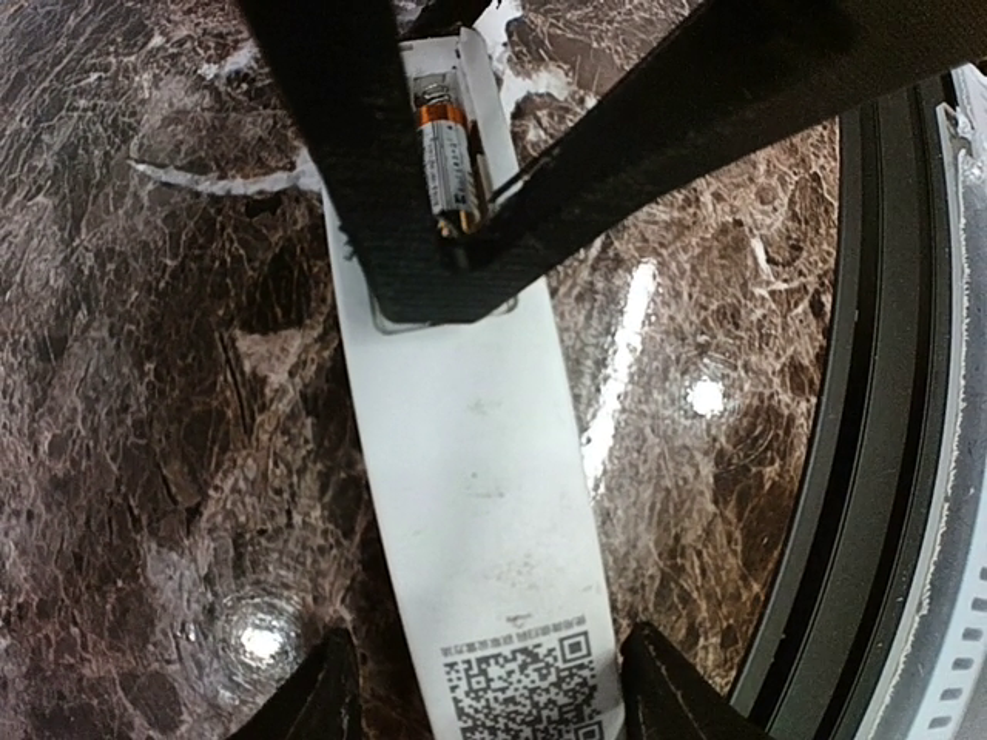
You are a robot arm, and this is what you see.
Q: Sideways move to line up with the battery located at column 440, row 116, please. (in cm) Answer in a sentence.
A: Centering the tool tip on the battery located at column 440, row 116 calls for a sideways translation of 1.0cm to the left.
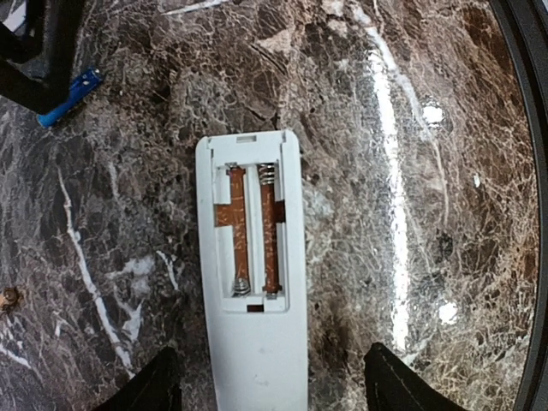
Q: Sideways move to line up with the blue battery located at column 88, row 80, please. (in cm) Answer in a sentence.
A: Centering the tool tip on the blue battery calls for a sideways translation of 9.2cm to the left.
